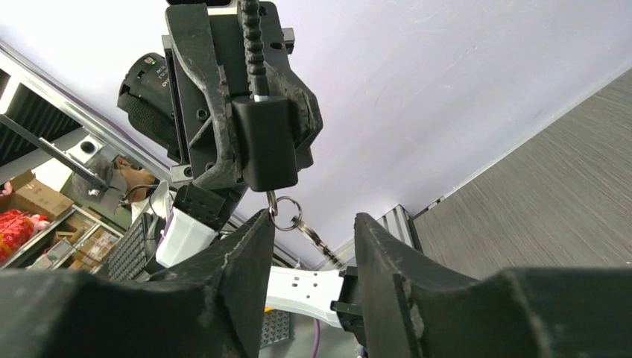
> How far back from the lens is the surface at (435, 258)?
21.5in
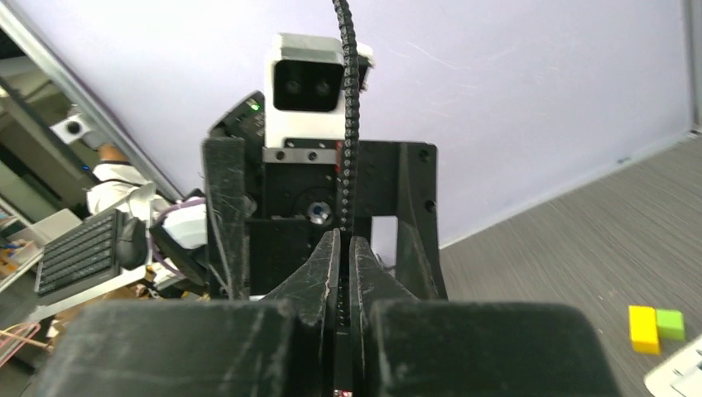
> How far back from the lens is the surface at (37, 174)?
156.0in
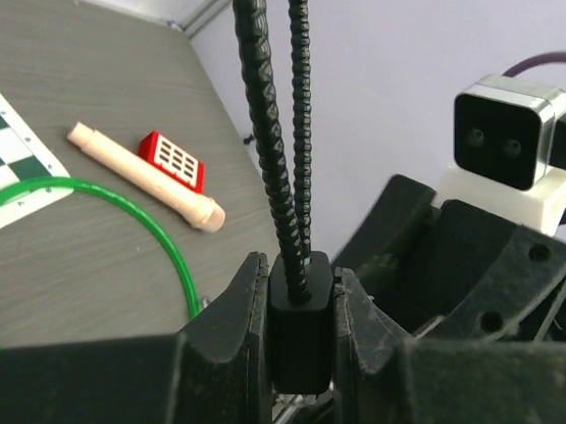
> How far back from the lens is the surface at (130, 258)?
22.0in
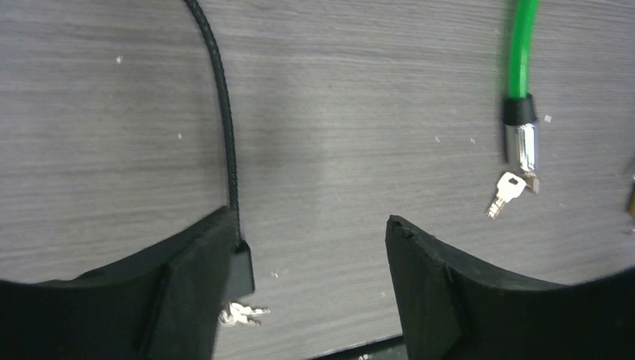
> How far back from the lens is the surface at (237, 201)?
7.8in
